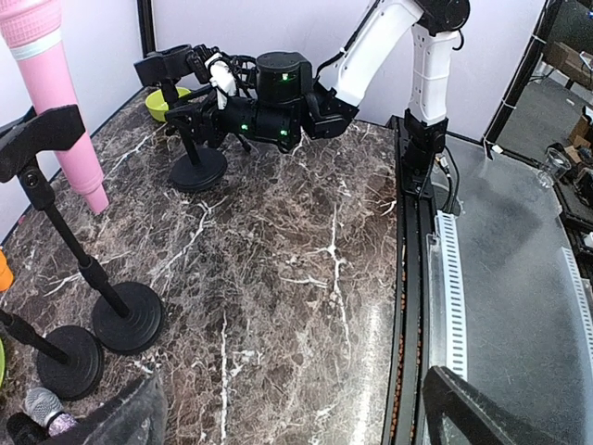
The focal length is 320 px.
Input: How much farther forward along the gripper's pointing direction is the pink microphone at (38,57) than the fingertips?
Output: 10.1 cm
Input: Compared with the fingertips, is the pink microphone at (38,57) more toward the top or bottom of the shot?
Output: Top
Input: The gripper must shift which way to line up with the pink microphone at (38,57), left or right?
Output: Left
